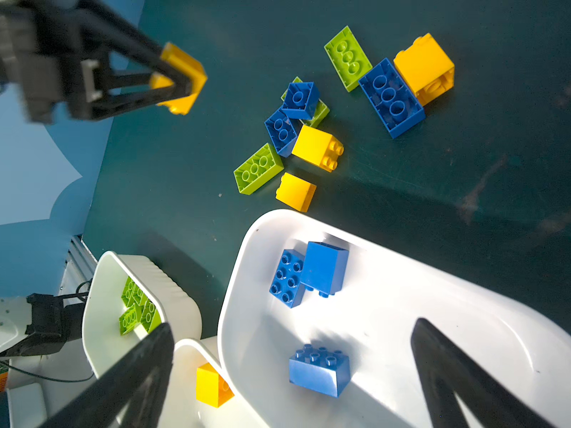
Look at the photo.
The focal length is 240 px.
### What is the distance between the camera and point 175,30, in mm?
488

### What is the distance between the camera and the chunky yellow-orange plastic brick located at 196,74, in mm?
201

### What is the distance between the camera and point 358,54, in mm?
247

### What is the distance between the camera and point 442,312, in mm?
198

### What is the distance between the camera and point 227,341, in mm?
243

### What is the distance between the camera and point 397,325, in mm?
215

